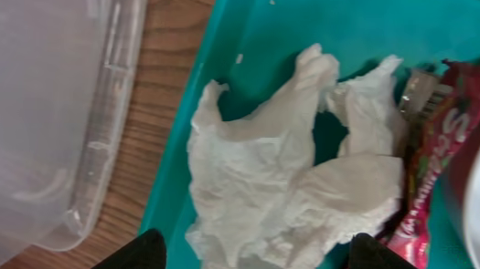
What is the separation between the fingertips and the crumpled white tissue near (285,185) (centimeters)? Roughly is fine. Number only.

4

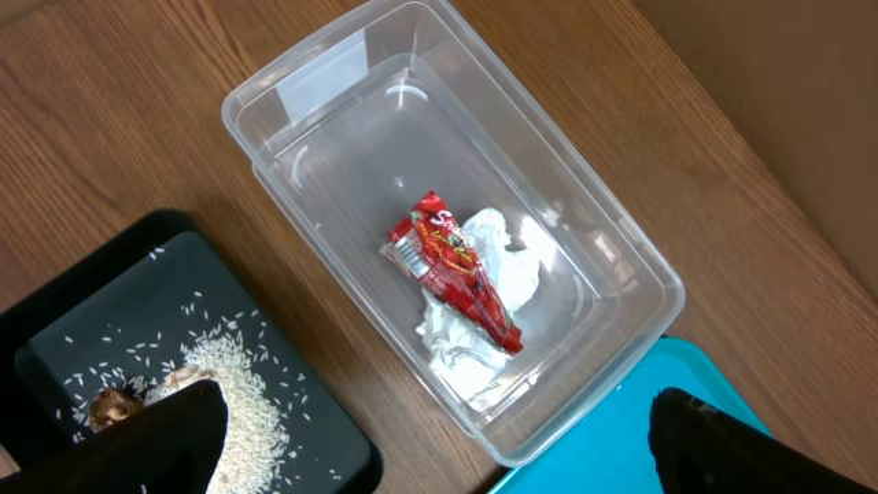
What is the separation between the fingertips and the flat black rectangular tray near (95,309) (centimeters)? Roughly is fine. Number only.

38

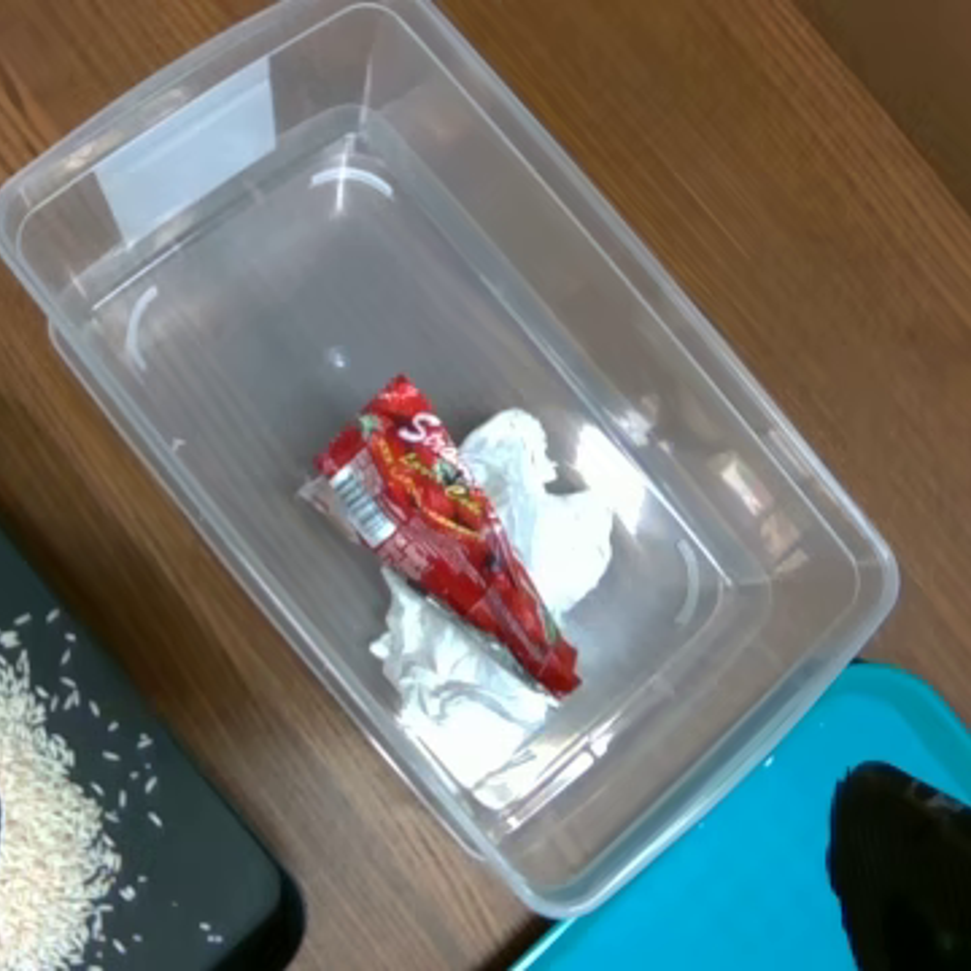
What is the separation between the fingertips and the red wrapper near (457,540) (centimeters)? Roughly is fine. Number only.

24

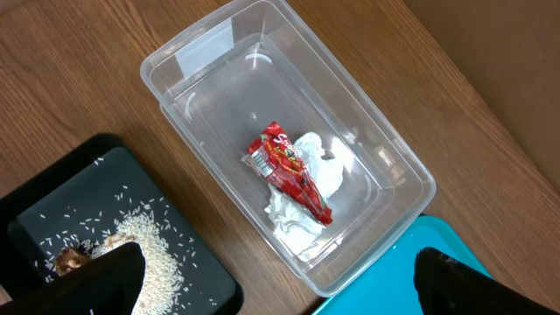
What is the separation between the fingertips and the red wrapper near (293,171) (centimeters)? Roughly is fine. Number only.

24

